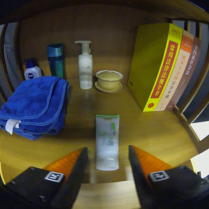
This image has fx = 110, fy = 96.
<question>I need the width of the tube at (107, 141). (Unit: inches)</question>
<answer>Approximately 1.6 in.</answer>
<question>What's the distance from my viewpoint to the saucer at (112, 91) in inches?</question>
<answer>Approximately 13.1 in.</answer>
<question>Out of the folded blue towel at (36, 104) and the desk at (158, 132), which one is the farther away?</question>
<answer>The desk.</answer>
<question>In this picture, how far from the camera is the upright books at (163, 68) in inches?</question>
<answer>Approximately 7.5 in.</answer>
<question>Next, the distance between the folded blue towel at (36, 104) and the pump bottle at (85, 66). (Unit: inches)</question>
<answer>Approximately 7.6 in.</answer>
